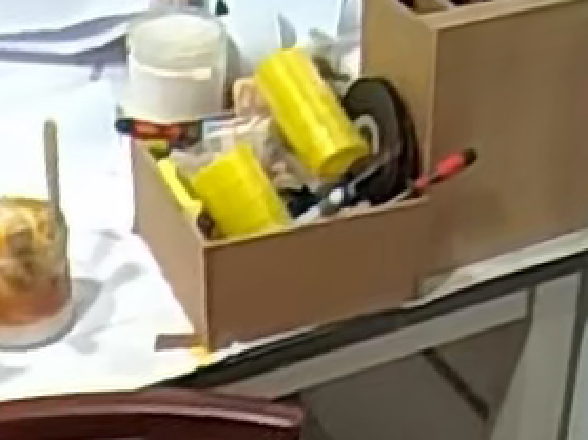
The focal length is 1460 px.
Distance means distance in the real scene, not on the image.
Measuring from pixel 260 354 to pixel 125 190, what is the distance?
0.220 metres

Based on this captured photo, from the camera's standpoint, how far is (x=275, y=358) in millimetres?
1125

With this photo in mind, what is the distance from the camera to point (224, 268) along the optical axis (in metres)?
1.104

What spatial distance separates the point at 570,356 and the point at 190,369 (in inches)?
14.54

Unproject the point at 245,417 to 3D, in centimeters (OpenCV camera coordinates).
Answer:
(-3.3, 13.8, 102.5)

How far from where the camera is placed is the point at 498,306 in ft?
4.029

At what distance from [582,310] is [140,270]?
385 mm

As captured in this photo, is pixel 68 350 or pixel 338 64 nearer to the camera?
pixel 68 350

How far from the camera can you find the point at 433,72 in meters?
1.126

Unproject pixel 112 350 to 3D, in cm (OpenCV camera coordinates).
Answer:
(-13.8, 9.9, 112.8)

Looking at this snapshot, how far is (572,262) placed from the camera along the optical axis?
48.79 inches

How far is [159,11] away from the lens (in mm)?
1323

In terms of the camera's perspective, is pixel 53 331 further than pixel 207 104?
No

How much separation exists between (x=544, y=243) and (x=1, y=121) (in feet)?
1.725

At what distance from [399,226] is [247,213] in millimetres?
121

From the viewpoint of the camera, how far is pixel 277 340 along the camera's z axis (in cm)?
112.8

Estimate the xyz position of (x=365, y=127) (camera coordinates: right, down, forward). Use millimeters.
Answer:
(58, -75, 1174)

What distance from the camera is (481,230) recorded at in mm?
1186

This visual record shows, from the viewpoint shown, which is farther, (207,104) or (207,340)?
(207,104)

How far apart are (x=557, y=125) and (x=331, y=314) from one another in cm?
27.9

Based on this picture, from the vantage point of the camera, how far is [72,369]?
111.8 cm
